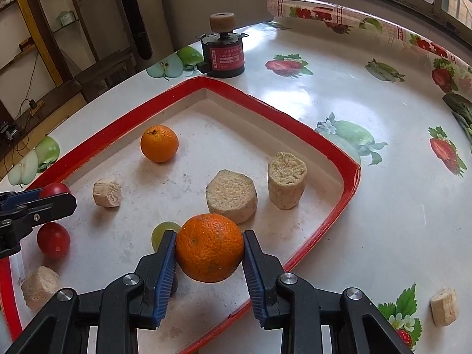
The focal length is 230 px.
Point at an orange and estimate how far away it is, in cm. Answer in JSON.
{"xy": [208, 246], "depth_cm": 10.1}
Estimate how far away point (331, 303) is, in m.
0.06
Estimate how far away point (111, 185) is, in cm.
17.7
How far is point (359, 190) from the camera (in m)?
0.16
